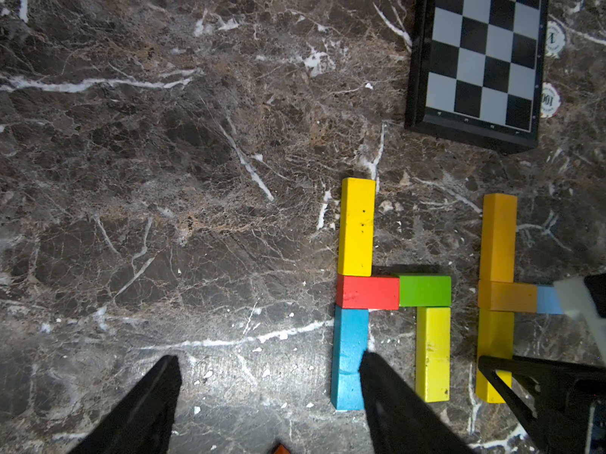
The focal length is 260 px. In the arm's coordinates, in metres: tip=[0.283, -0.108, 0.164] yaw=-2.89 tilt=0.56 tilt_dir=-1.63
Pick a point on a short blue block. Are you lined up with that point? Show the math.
Short blue block: at (352, 319)
Where the gripper would land: (237, 288)
Error right in the picture ≈ 0.108 m
Error up in the picture ≈ -0.029 m
Picture right, in the arm's axes = (cos(yaw), sin(yaw)) = (cos(-2.89), sin(-2.89)) = (-0.969, -0.249)
Picture up, in the arm's axes = (-sin(yaw), cos(yaw)) = (0.249, -0.969)
Move = error right × picture right + error up × picture up = 0.108 × (-0.969, -0.249) + (-0.029) × (0.249, -0.969) = (-0.112, 0.001) m
Target = tip + move = (0.283, -0.108) + (-0.112, 0.001) = (0.171, -0.107) m
Length of the move = √((-0.112)² + 0.001²) = 0.112 m
Lined up (within 0.02 m)? 0.112 ≥ 0.02, so no
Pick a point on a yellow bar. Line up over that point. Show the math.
Yellow bar: at (432, 317)
Where the gripper would land: (237, 288)
Error right in the picture ≈ 0.196 m
Error up in the picture ≈ -0.033 m
Picture right, in the arm's axes = (cos(yaw), sin(yaw)) = (cos(-2.89), sin(-2.89)) = (-0.969, -0.249)
Picture up, in the arm's axes = (-sin(yaw), cos(yaw)) = (0.249, -0.969)
Move = error right × picture right + error up × picture up = 0.196 × (-0.969, -0.249) + (-0.033) × (0.249, -0.969) = (-0.198, -0.017) m
Target = tip + move = (0.283, -0.108) + (-0.198, -0.017) = (0.085, -0.125) m
Length of the move = √((-0.198)² + (-0.017)²) = 0.199 m
Lined up before moving (within 0.02 m)? 0.199 ≥ 0.02, so no
